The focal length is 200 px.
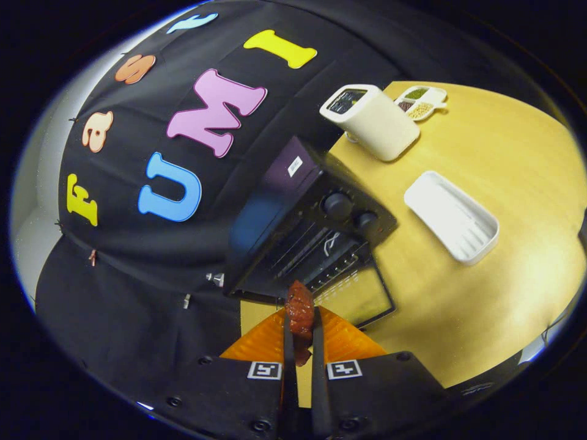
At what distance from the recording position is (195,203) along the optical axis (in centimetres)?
82.3

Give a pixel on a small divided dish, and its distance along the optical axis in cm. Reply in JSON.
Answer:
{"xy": [421, 102], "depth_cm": 34.5}

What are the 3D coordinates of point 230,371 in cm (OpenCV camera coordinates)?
(-2.5, 6.7, 5.3)

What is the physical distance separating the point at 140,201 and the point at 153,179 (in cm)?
15.3

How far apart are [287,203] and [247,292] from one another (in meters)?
0.239

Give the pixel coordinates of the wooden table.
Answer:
(471, 305)

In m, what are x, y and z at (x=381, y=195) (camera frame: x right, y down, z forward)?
(0.186, -0.062, 0.392)

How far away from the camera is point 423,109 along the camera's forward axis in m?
0.337

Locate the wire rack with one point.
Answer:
[338, 268]

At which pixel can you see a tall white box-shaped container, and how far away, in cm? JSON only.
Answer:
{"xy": [372, 122], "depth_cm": 30.4}

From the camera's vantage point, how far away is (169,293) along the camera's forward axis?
0.926 m

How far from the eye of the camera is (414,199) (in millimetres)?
267

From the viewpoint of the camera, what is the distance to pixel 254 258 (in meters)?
0.297

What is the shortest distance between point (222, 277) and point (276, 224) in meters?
0.519

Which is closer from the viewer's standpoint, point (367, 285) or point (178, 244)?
point (367, 285)

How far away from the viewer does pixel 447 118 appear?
0.283 meters

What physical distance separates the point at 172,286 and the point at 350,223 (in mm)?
1147

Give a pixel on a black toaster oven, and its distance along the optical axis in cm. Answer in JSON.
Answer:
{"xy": [306, 220], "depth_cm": 25.6}

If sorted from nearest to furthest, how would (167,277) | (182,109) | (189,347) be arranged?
(182,109), (189,347), (167,277)

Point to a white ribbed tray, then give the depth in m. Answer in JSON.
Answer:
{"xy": [452, 216], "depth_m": 0.218}

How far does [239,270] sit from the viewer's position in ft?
1.058

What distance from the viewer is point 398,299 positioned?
0.247 m

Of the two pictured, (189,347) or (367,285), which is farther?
(189,347)
